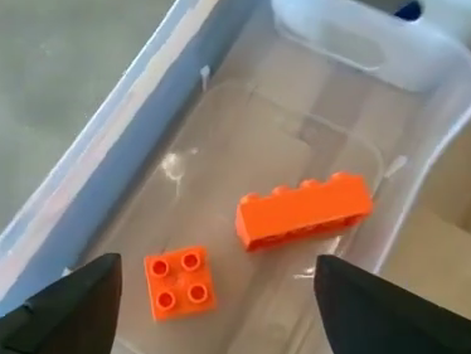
Prompt: What horizontal direction, left or right, takes the small orange block at (179, 282) to the long orange block at (305, 211) in this picture?
Response: Right.

Prompt: Image-space vertical direction of the small orange block at (179, 282) relative to the long orange block at (305, 211): up or down?
Response: Down.

